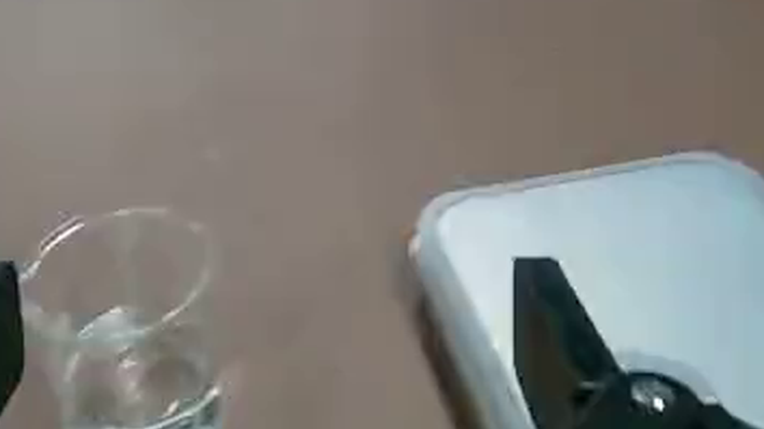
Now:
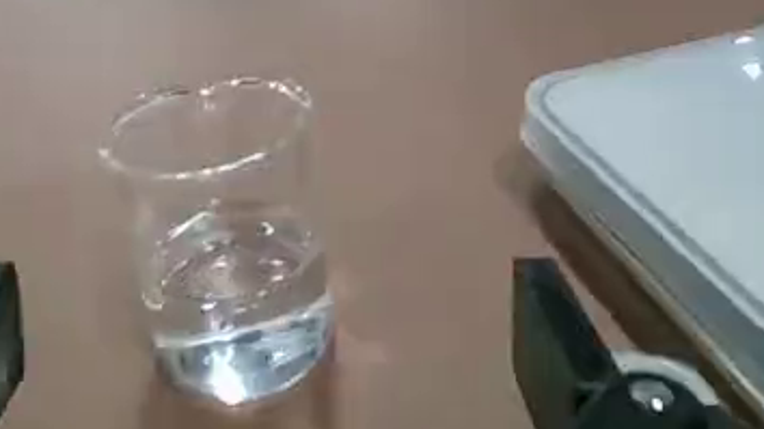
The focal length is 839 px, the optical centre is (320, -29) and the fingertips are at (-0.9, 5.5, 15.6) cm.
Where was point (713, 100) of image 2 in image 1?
[584, 246]
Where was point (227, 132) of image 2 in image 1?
[140, 262]
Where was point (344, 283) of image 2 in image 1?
[234, 379]
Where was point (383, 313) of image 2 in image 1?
[264, 417]
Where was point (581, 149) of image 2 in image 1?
[457, 294]
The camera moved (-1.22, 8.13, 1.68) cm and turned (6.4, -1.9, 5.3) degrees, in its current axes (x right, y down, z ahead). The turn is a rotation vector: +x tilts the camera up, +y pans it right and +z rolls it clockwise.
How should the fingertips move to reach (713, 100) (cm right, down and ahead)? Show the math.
Same point in image 1: (584, 246)
Lens distortion: small
With the camera's turn undone = (584, 246) rotated by (-6.4, 1.9, -5.3) degrees = (657, 329)
Parallax in y = 329 − 100 = 229 px
Pixels from centre = 329 − (-29) = 358 px
Depth = (focal length × move down − pixels from centre × move ahead) ÷ parallax = (839 × 8.13 − 358 × 1.68) ÷ 229 = (6821.07 − 601.44) ÷ 229 = 6219.63 ÷ 229 = 27.2 cm
Right of the camera ≈ 12.9 cm
Down from the camera ≈ 4.2 cm
Offset = (right, down, depth) − fingertips = (12.9, 4.2, 27.2) − (-0.9, 5.5, 15.6) = (13.8, -1.3, 11.6) cm
Is that point where the fingertips would close? no
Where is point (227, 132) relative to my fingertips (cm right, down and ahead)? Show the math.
Same point in image 1: (140, 262)
Lens distortion: small
With the camera's turn undone = (140, 262) rotated by (-6.4, 1.9, -5.3) degrees = (194, 384)
Parallax in y = 384 − 132 = 252 px
Pixels from centre = 384 − (-29) = 413 px
Depth = (focal length × move down − pixels from centre × move ahead) ÷ parallax = (839 × 8.13 − 413 × 1.68) ÷ 252 = (6821.07 − 693.84) ÷ 252 = 6127.23 ÷ 252 = 24.3 cm
Right of the camera = (x − centre x) × depth ÷ focal length = (227 − 320) × 24.3 ÷ 839 = -2.7 cm
Down from the camera = (y − centre y) × depth ÷ focal length = (132 − (-29)) × 24.3 ÷ 839 = 4.7 cm
Offset = (right, down, depth) − fingertips = (-2.7, 4.7, 24.3) − (-0.9, 5.5, 15.6) = (-1.8, -0.8, 8.7) cm
Is that point where the fingertips would close? no
